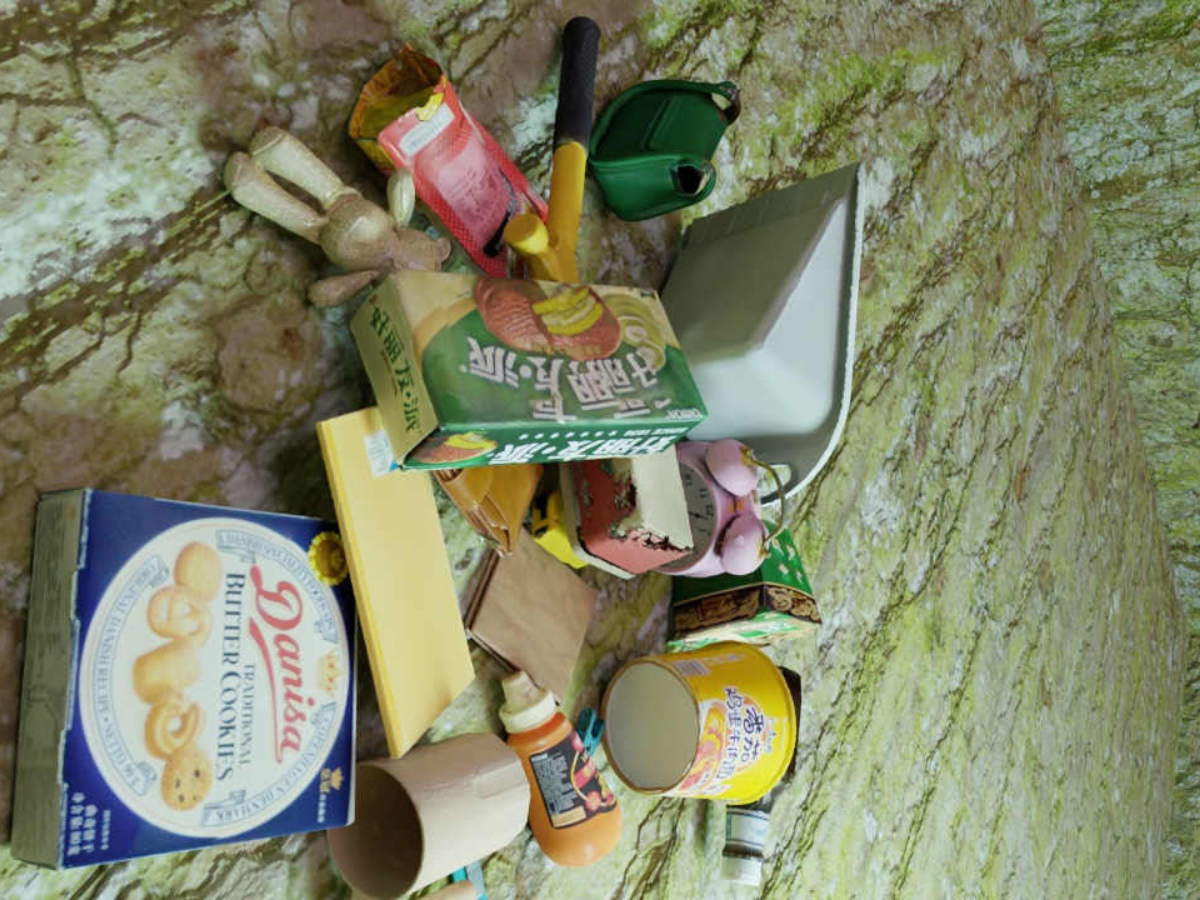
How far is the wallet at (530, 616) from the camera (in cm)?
87.5
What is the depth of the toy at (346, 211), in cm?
73.2
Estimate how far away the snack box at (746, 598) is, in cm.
105.9
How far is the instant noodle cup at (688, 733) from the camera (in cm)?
94.3
